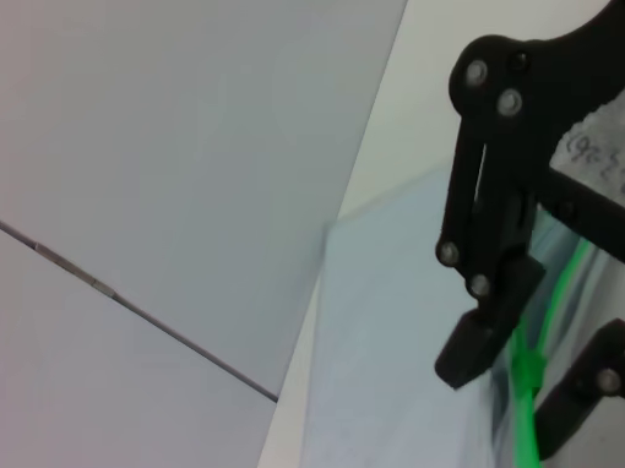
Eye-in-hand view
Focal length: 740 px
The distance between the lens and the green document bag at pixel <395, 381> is 38.0 centimeters.
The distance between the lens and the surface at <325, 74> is 51.6 centimeters.
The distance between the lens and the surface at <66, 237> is 36.9 centimeters.
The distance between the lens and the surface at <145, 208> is 40.2 centimeters.
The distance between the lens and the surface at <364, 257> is 46.1 centimeters.
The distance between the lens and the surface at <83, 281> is 37.3 centimeters.
